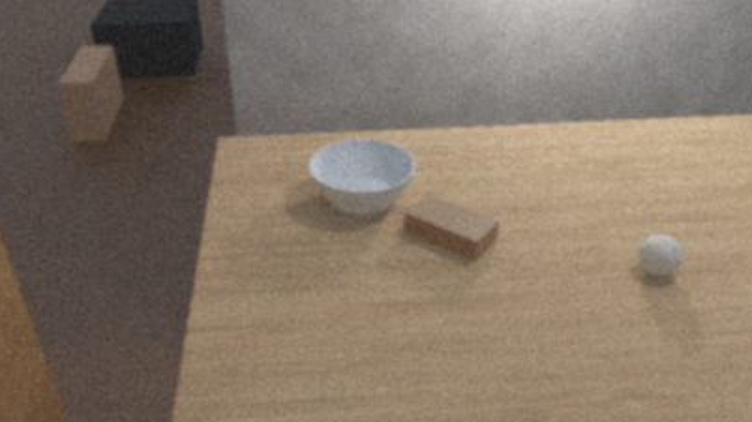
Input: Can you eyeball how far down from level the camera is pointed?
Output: 34°
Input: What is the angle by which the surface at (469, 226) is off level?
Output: 1°
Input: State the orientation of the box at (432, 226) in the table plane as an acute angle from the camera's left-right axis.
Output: 37°
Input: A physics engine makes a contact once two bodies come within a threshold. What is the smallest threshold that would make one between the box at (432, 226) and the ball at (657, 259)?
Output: 0.14 metres
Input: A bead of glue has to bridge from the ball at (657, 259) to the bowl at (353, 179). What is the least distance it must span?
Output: 0.24 metres
